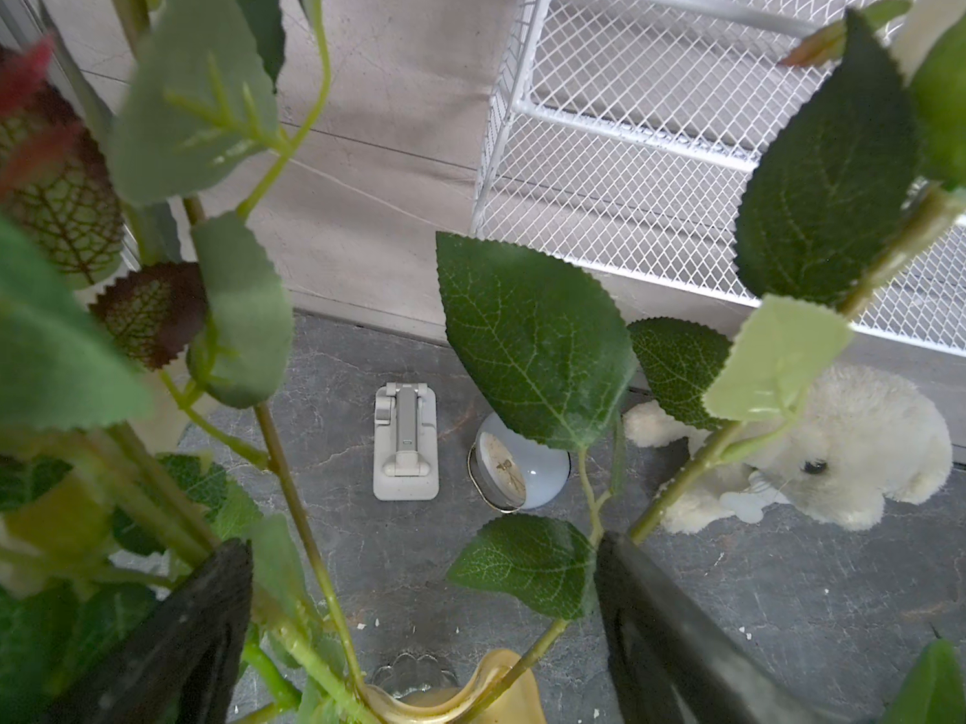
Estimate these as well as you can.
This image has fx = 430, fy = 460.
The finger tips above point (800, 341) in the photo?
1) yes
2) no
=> 2
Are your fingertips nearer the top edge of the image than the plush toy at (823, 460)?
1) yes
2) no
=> 2
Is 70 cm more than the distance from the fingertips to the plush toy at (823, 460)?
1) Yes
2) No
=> 1
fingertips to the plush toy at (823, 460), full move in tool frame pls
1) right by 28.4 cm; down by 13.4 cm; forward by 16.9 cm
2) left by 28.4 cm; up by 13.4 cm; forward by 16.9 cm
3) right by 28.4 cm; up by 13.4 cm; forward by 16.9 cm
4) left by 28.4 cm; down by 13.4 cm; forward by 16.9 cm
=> 1
